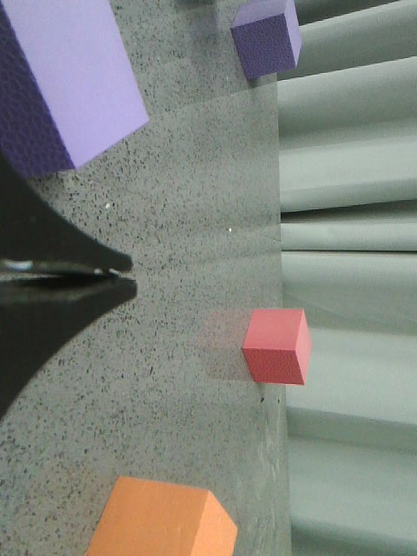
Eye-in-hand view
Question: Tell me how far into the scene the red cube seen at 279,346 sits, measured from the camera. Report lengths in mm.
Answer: 452

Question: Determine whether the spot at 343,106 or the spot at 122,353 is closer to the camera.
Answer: spot at 122,353

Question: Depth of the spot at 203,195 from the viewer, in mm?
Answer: 391

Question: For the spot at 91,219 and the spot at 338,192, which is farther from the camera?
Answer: spot at 338,192

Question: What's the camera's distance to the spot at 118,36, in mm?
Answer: 177

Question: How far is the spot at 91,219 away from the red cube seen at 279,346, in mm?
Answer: 267

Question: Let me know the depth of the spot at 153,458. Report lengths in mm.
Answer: 299

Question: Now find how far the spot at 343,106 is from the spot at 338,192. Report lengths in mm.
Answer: 130

